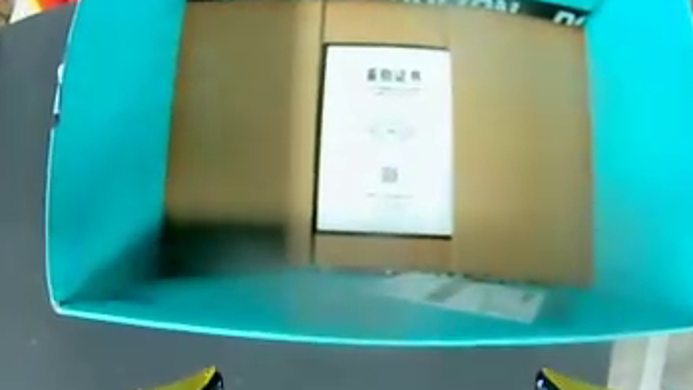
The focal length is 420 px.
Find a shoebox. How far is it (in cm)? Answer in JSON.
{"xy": [405, 132], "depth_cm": 34.7}
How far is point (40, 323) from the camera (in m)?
0.345
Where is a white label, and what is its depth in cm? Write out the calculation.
Position in the image: (387, 182)
Edge pixels: (321, 137), (451, 142)
Size in the image = √((451 - 321)² + (142 - 137)²) = 130 px
Physical size ≈ 10.9 cm
Depth = focal length × physical size / size in the image = 420 × 10.9 / 130 = 35.2 cm
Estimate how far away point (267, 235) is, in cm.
34.4
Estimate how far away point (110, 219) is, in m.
0.255
